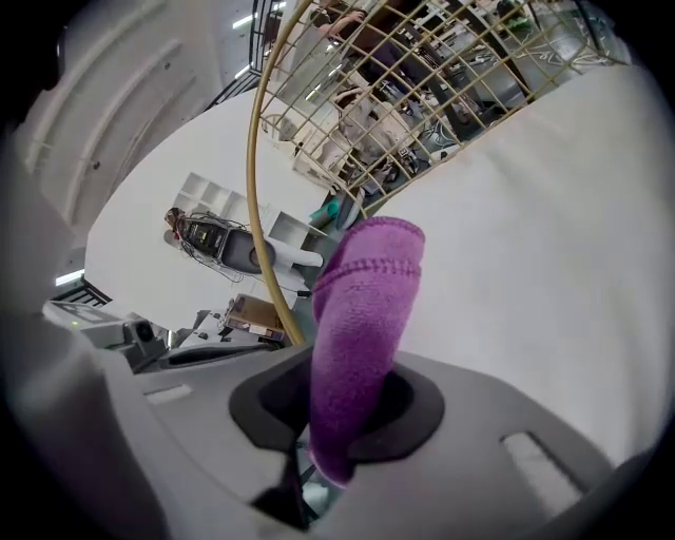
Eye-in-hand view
Prompt: Compare the point at <290, 208> with the point at <330, 317>: which one is closer to the camera?
Response: The point at <330, 317>

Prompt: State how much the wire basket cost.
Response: The photo can't tell its price.

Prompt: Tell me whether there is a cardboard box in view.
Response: Yes, a brown cardboard box is visible in the background.

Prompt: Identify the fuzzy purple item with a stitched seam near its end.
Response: It is a piece of soft purple fabric, possibly a folded cloth or a sock.

Prompt: what is distance of the cloth near <366, 306> to the camera
Response: About 0.2 ft

